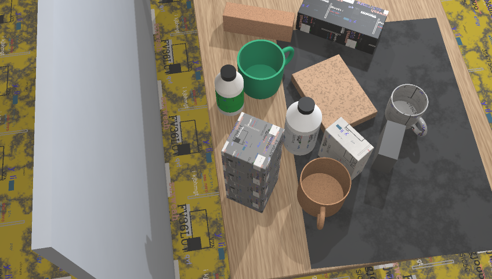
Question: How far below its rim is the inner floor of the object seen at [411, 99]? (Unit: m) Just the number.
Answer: 0.060

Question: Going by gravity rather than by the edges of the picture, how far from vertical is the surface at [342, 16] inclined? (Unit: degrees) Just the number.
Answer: 90

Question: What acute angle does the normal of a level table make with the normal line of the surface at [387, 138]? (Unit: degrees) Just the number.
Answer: 0

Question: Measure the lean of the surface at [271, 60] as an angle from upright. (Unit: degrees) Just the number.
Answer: 5

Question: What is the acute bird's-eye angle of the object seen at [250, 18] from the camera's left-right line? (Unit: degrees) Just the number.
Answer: 12

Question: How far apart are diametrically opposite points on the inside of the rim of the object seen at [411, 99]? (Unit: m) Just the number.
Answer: 0.068

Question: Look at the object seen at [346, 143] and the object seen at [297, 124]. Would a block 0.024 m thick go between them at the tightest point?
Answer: no

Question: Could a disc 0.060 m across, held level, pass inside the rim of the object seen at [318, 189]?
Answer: yes

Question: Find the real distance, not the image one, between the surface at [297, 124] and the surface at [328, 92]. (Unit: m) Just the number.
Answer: 0.168

